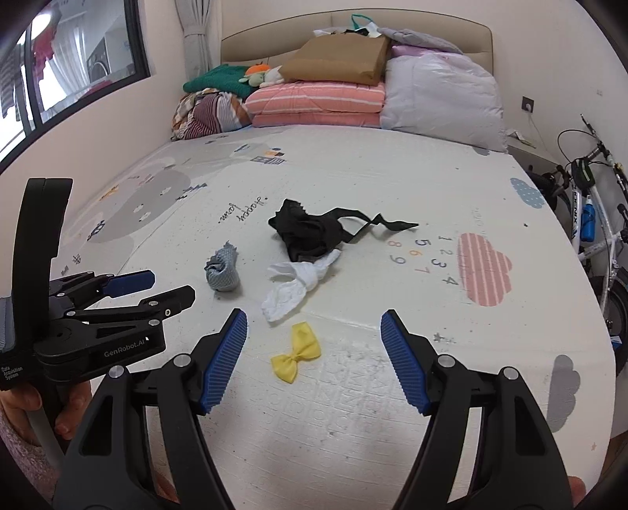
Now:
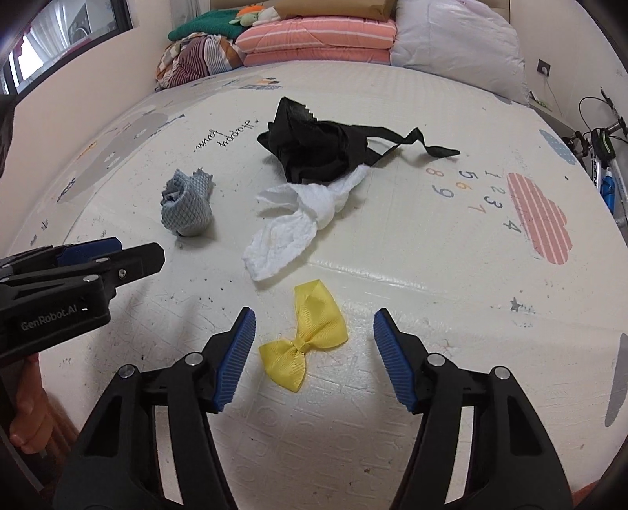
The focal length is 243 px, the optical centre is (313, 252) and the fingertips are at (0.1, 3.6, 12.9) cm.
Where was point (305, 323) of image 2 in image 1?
[296, 345]
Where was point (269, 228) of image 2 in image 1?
[277, 289]
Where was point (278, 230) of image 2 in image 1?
[283, 291]
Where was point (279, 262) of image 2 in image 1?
[283, 311]
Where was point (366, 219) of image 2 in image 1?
[339, 283]
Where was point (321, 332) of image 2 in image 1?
[305, 350]
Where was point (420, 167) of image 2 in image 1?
[384, 240]
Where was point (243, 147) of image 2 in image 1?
[256, 223]
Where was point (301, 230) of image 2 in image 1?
[297, 292]
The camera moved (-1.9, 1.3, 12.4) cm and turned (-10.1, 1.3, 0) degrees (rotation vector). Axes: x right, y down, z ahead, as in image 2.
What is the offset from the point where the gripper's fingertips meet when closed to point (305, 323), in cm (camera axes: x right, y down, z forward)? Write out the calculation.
In image 1: (296, 345)
Lens distortion: too large to triangulate
Depth ≈ 14.7 cm
Right of the camera ≈ -0.5 cm
Down from the camera ≈ 4.5 cm
From the fingertips = (right, down, depth) - fingertips = (-0.5, 4.5, 14.7) - (0.1, 3.6, 12.9) = (-0.6, 0.9, 1.8) cm
Between the fingers? no
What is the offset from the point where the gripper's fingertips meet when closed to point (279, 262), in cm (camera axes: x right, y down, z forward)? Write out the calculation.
In image 1: (283, 311)
Lens distortion: small
Corrected for the turn = (283, 311) rotated by (10.1, -1.3, 0) degrees = (278, 267)
Parallax in y = 267 - 262 = 5 px, too small to triangulate
Depth ≈ 17.2 cm
Right of the camera = (x - centre x) · depth / focal length = (279 - 313) · 17.2 / 243 = -2.4 cm
Down from the camera = (y - centre y) · depth / focal length = (262 - 252) · 17.2 / 243 = 0.7 cm
From the fingertips = (right, down, depth) - fingertips = (-2.4, 0.7, 17.2) - (0.1, 3.6, 12.9) = (-2.5, -2.9, 4.3) cm
Between the fingers? no
